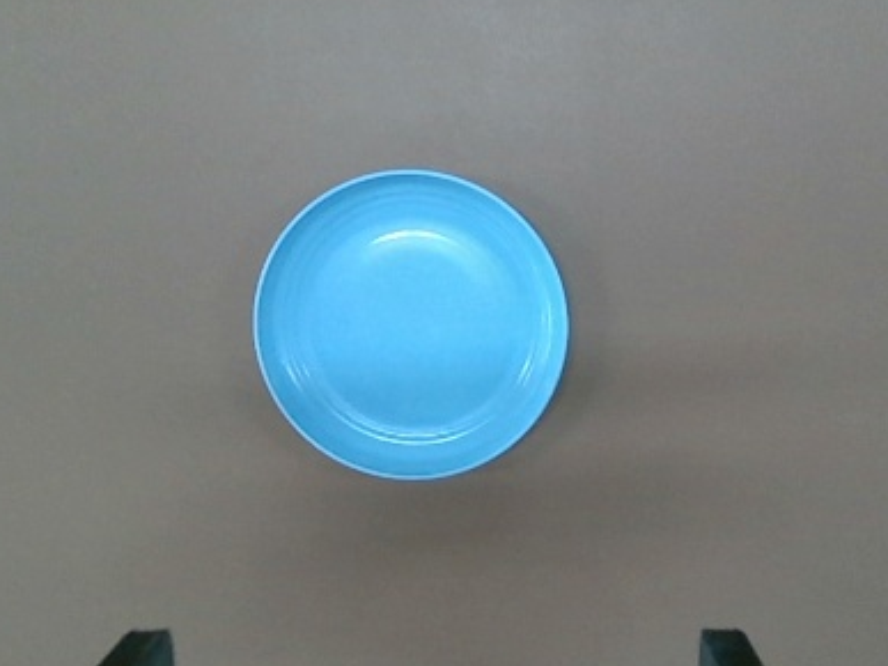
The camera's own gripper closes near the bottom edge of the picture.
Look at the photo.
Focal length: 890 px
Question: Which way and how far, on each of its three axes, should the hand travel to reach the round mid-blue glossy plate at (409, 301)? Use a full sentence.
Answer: Measured from the fingertips in the gripper frame, the round mid-blue glossy plate at (409, 301) lies 4.6 centimeters left, 3.3 centimeters up and 41.7 centimeters forward.

